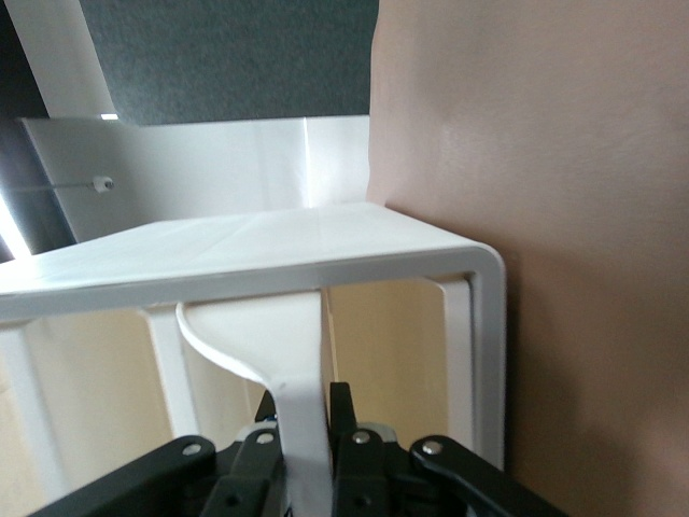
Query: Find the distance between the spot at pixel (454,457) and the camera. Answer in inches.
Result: 4.2 in
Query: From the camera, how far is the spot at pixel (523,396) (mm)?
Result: 194 mm
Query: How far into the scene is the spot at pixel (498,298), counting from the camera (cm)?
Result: 18.9 cm
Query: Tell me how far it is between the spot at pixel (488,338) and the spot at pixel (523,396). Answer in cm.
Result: 3.2 cm
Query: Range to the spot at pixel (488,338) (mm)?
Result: 193 mm
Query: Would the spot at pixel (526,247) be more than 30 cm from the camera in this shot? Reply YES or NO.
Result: NO
